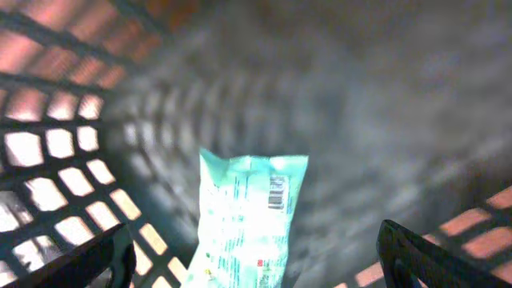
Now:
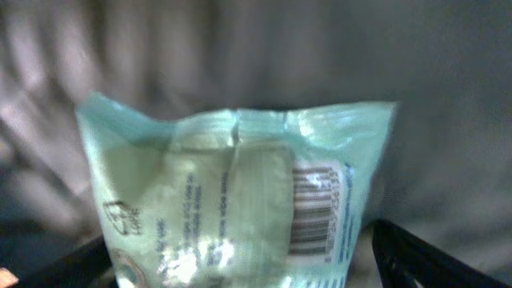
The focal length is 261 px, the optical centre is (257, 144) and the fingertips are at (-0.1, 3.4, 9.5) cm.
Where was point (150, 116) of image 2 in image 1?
[219, 157]
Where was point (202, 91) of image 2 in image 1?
[236, 147]
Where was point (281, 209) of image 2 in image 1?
[265, 191]
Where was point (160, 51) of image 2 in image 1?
[220, 133]
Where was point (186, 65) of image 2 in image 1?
[230, 138]
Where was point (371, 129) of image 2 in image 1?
[300, 165]
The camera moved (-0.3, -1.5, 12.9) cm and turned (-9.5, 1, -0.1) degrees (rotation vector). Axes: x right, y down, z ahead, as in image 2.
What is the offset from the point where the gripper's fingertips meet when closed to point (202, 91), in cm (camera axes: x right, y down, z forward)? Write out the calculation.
Match in image 1: (236, 147)
Lens distortion: small
Without the rotation = (236, 147) rotated by (9.5, -1, 0.1) degrees = (231, 103)
Shift in x = 231 - 202 = 29 px
Pixels from centre = 231 - 257 = -26 px
Depth = (focal length × move right - pixels from centre × move ahead) / shift = (261 × (-0.3) - (-26) × 12.9) / 29 = (-78.3 - (-335.4)) / 29 = 257.1 / 29 = 8.9 cm
Right of the camera = (x - centre x) × depth / focal length = (202 - 257) × 8.9 / 261 = -1.9 cm
Down from the camera = (y - centre y) × depth / focal length = (91 - 144) × 8.9 / 261 = -1.8 cm
Offset = (right, down, depth) - fingertips = (-1.9, -1.8, 8.9) - (-0.1, 3.4, 9.5) = (-1.8, -5.2, -0.6) cm
Between the fingers? no
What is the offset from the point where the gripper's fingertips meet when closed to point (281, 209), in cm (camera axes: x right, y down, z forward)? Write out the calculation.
Match in image 1: (265, 191)
Lens distortion: small
Without the rotation = (265, 191) rotated by (9.5, -1, 0.1) degrees = (260, 147)
Shift in y = 147 - 209 = -62 px
Pixels from centre = 147 - 144 = 3 px
Depth = (focal length × move down - pixels from centre × move ahead) / shift = (261 × (-1.5) - 3 × 12.9) / (-62) = (-391.5 - 38.7) / (-62) = -430.2 / (-62) = 6.9 cm
Right of the camera = (x - centre x) × depth / focal length = (281 - 257) × 6.9 / 261 = 0.6 cm
Down from the camera = (y - centre y) × depth / focal length = (209 - 144) × 6.9 / 261 = 1.7 cm
Offset = (right, down, depth) - fingertips = (0.6, 1.7, 6.9) - (-0.1, 3.4, 9.5) = (0.7, -1.7, -2.6) cm
Between the fingers? no
